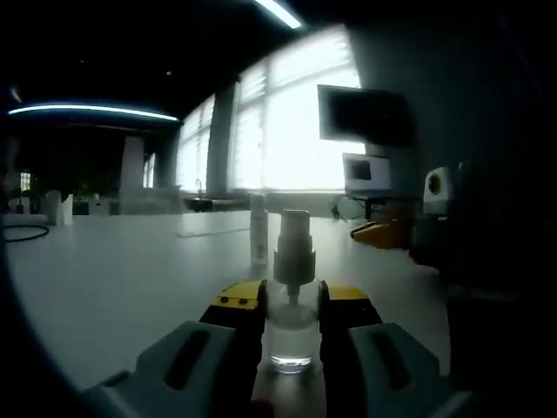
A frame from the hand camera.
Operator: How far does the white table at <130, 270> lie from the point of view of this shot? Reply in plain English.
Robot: The camera is separated from the white table at <130, 270> by 204mm.
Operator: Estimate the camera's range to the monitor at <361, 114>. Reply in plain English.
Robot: Along the camera's viewing axis, the monitor at <361, 114> is 941mm out.
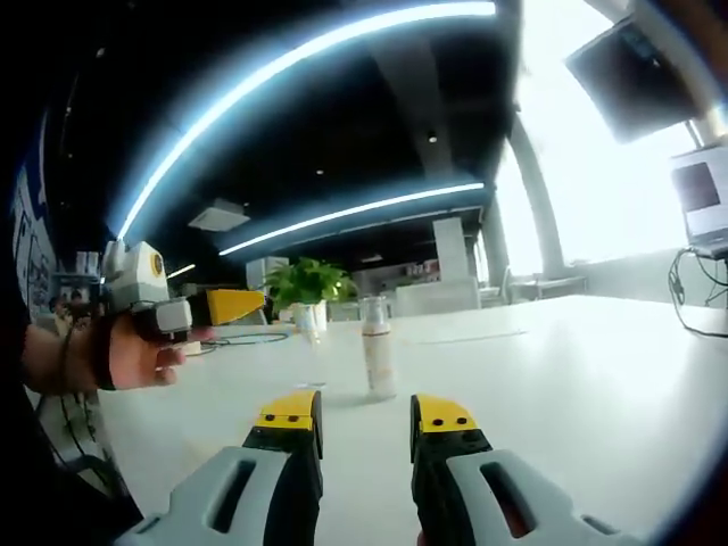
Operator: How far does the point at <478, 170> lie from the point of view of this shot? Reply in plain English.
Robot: The camera is separated from the point at <478, 170> by 3439mm.
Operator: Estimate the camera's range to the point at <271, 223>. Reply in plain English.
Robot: Along the camera's viewing axis, the point at <271, 223> is 4304mm out.
